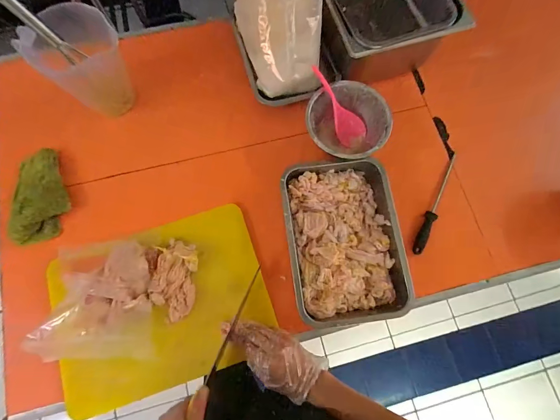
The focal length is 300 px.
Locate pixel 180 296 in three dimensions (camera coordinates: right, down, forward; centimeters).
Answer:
(-18.7, 16.2, 56.9)

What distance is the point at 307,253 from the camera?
1.906ft

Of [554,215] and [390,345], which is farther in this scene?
[390,345]

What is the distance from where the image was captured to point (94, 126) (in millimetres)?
727

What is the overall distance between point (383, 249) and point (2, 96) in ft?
2.939

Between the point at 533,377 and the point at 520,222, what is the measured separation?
94.5 centimetres

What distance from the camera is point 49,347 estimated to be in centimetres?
48.8

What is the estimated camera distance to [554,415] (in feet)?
4.045

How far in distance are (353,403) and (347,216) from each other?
1.044 ft

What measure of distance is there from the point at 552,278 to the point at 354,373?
1004 millimetres

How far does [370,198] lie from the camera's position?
24.86 inches

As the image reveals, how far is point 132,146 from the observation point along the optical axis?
78.0 centimetres

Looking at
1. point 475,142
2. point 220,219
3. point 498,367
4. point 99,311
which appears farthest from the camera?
point 498,367

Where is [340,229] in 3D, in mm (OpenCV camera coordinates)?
(119, 38, 593)

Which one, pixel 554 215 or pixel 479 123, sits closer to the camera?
pixel 554 215

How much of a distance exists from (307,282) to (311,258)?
46mm

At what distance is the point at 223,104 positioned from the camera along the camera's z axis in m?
0.805

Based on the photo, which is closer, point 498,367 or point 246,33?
point 246,33

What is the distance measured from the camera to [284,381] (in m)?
0.477

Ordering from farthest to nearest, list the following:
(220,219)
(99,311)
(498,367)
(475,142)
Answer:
(498,367)
(475,142)
(220,219)
(99,311)

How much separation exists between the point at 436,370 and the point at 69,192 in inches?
57.51

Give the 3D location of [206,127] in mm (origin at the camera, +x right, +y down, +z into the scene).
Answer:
(-201, -224, 826)

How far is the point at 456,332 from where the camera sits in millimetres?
1306
